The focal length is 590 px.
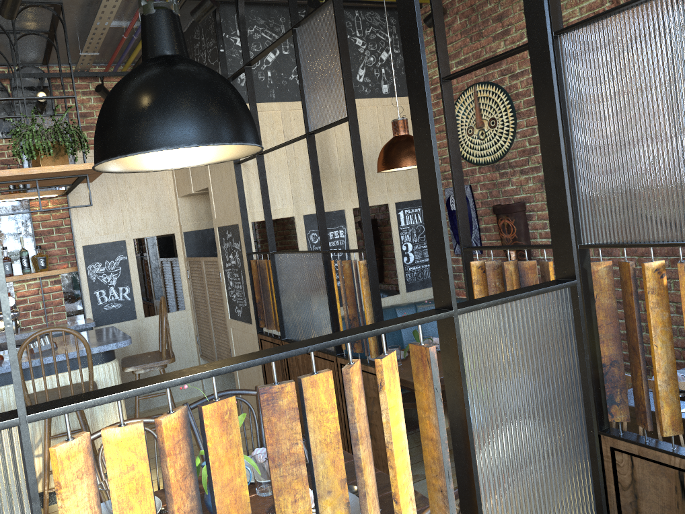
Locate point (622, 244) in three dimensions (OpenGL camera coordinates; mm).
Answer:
(811, 38, -1810)

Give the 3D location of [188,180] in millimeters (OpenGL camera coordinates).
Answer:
(-1399, 691, -5278)

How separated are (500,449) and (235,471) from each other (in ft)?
1.78

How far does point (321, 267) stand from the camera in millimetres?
3431

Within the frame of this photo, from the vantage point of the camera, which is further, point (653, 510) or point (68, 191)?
point (68, 191)

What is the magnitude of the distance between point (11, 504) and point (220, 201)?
13.2 ft

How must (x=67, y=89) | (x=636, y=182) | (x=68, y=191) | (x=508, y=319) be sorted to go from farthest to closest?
(x=67, y=89) → (x=68, y=191) → (x=636, y=182) → (x=508, y=319)

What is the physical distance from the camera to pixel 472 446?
113 centimetres

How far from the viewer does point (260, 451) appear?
227 centimetres

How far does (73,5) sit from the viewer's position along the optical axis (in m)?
3.96

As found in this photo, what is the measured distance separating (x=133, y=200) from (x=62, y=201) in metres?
0.64

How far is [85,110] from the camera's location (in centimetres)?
531

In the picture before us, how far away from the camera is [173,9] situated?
1.79 meters

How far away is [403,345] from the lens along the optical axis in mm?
4750

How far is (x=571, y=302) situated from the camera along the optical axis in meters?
1.29

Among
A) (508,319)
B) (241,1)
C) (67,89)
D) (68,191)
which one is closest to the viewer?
(508,319)

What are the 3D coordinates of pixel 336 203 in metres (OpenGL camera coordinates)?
(-0.05, 0.43, -4.73)

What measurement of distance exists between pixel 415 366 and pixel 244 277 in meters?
3.45

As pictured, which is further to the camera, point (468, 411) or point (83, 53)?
point (83, 53)

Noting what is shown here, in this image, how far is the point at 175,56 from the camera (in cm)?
171

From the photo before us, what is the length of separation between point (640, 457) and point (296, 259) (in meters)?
2.25

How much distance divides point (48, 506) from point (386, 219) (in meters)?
3.23

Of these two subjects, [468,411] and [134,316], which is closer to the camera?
[468,411]
